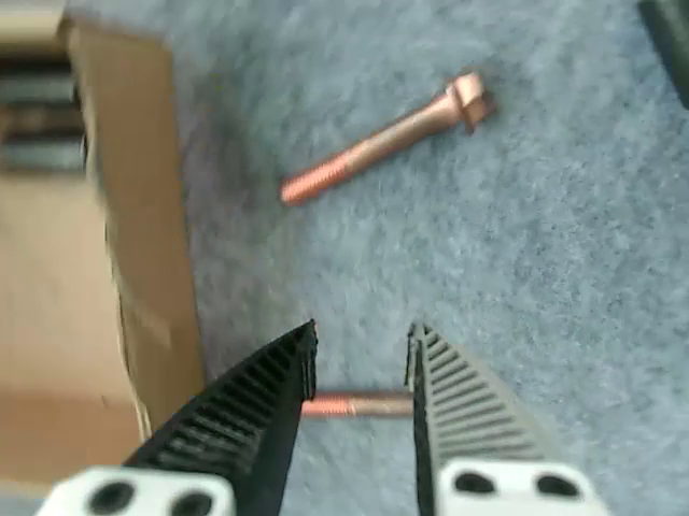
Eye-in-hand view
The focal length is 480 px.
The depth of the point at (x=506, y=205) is 6.5 in.
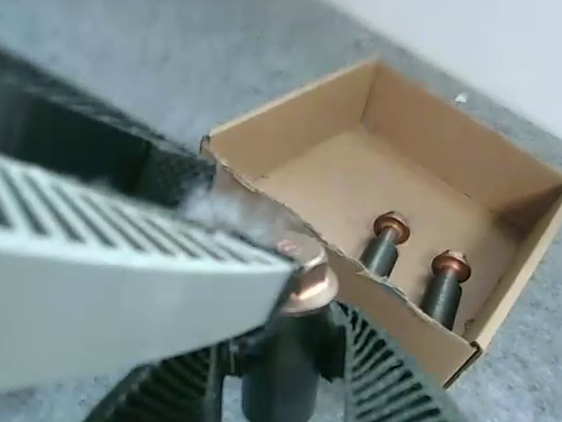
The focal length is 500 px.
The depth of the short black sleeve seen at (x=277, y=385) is 4.4 in.
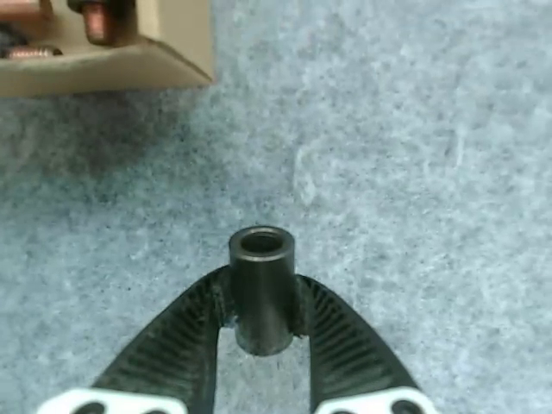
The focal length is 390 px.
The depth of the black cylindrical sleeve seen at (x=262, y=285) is 4.3 in.
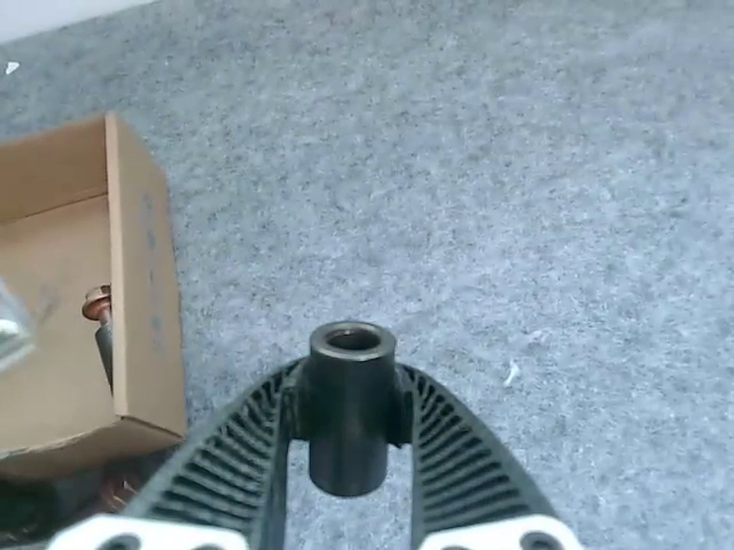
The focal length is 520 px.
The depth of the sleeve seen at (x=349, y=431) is 4.3 in.
